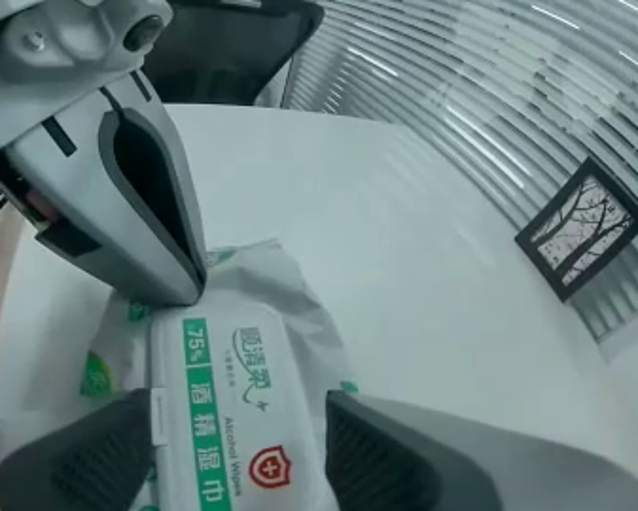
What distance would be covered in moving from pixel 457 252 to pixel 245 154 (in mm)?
270

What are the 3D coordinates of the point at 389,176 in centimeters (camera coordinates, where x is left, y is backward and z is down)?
(-10.0, -40.4, -10.8)

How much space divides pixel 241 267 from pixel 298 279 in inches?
1.31

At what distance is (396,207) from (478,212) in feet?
0.582

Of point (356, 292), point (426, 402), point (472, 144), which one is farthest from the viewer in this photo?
point (472, 144)

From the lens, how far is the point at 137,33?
8.7 centimetres

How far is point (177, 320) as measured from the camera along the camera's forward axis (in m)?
0.120

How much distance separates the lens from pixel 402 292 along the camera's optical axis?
252 mm

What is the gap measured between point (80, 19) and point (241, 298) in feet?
0.473

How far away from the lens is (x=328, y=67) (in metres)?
0.818

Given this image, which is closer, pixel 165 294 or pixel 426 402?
pixel 165 294

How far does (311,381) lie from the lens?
0.418 ft

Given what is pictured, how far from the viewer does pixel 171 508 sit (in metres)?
0.074

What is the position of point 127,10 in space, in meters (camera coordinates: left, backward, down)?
(0.070, -0.076, -0.101)

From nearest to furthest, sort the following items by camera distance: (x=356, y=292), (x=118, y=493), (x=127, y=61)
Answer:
(x=118, y=493) → (x=127, y=61) → (x=356, y=292)

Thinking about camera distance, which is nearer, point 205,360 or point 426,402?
point 205,360

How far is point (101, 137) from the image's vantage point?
0.292 ft

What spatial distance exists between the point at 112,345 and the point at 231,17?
29.86 inches

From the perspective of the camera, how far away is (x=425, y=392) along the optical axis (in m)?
0.192

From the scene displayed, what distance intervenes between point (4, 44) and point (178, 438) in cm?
15.9

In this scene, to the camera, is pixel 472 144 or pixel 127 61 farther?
pixel 472 144

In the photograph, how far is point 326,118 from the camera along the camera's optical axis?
0.493 m

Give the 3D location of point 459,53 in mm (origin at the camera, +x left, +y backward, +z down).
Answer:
(-292, -492, -380)
